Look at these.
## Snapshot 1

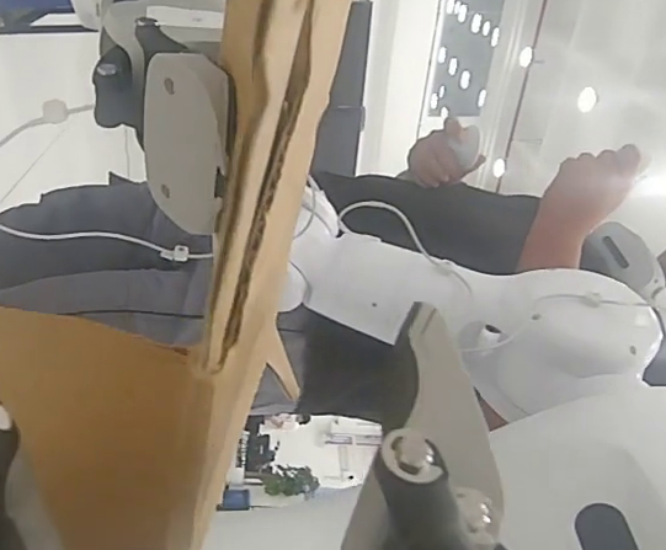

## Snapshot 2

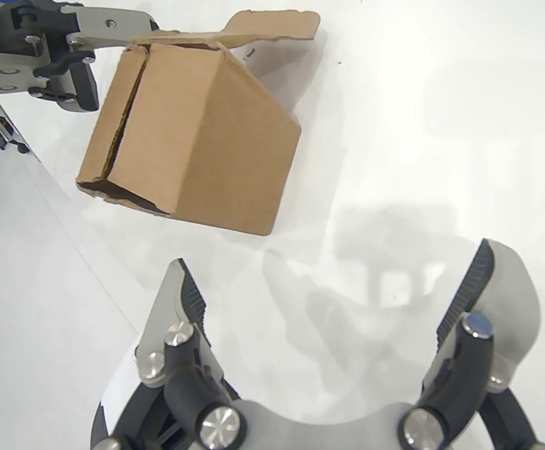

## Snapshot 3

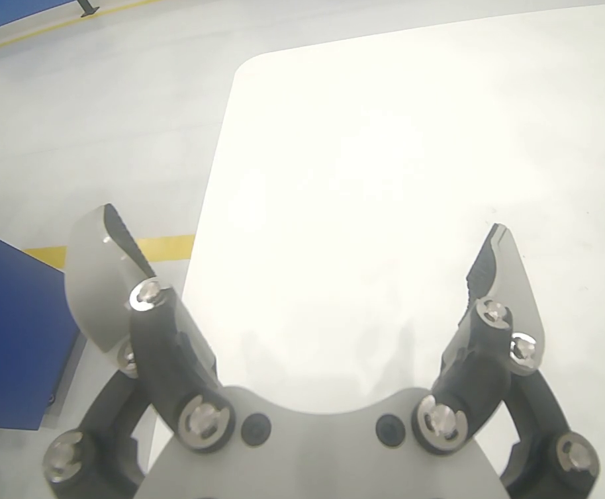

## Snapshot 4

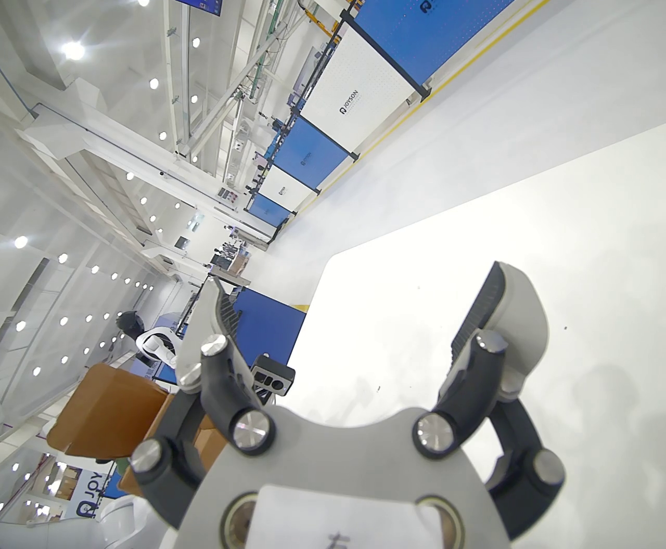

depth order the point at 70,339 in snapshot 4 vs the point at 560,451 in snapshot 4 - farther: point at 70,339 in snapshot 4
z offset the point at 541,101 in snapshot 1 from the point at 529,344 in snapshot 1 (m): 6.691
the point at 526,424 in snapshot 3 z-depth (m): 0.077
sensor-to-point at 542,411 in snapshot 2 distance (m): 0.106
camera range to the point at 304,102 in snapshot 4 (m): 3.408
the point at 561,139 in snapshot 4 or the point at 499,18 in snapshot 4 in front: point at 561,139 in snapshot 4
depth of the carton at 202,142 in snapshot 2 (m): 0.131
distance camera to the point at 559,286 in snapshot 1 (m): 0.530
